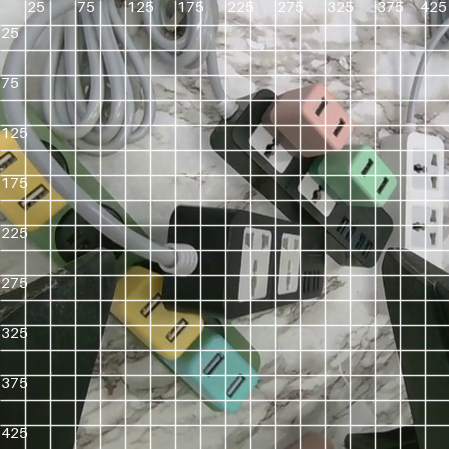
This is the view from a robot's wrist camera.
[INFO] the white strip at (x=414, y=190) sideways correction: Right 12.8 cm.
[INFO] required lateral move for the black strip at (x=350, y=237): Right.
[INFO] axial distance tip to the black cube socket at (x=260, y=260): 4.1 cm.
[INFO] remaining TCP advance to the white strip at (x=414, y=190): 17.3 cm.
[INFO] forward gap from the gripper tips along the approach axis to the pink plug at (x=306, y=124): 12.9 cm.
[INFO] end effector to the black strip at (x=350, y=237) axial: 12.0 cm.
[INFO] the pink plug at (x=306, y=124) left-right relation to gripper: Right.
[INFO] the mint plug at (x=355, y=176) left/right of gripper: Right.
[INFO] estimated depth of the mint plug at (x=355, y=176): 28.7 cm.
